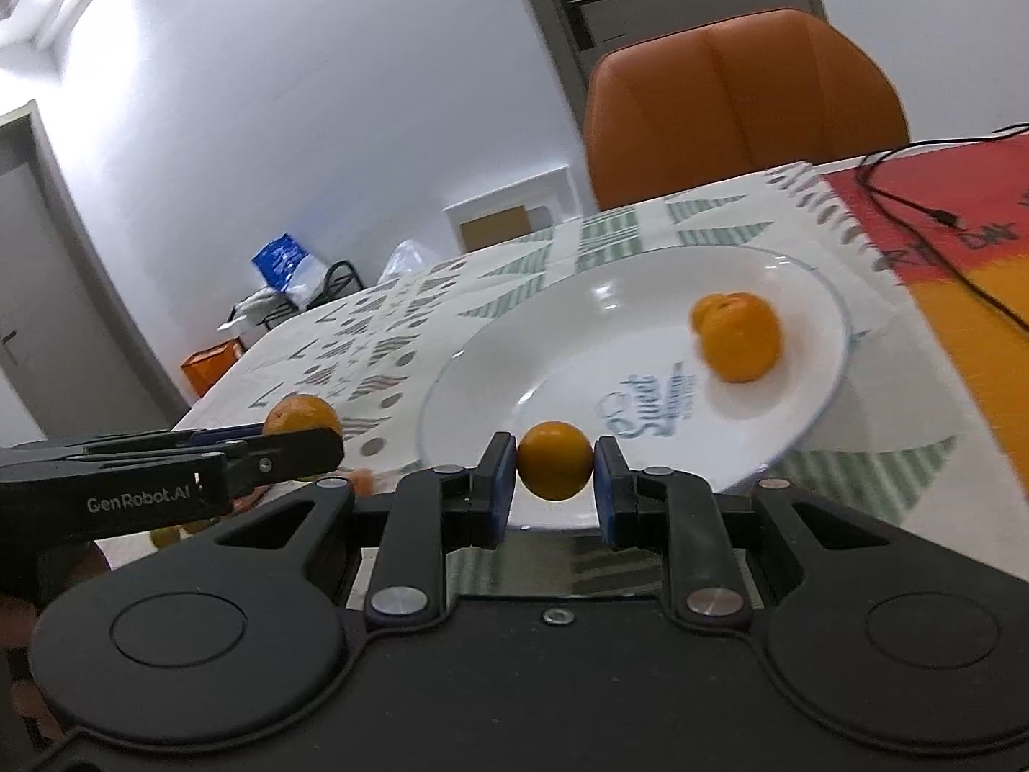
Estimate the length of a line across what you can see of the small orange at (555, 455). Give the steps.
Actual size ~ 2.0 cm
Opposite edges: (555, 421), (555, 500)
Size in pixels = 500 - 421 = 79 px
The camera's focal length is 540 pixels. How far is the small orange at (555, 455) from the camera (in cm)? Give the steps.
Depth = focal length * actual size / size in pixels = 540 * 2.0 / 79 = 13.7 cm
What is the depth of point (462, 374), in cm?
29.0
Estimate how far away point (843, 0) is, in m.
1.211
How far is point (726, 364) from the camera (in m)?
0.237
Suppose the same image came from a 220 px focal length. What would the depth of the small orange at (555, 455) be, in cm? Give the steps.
Depth = focal length * actual size / size in pixels = 220 * 2.0 / 79 = 5.6 cm
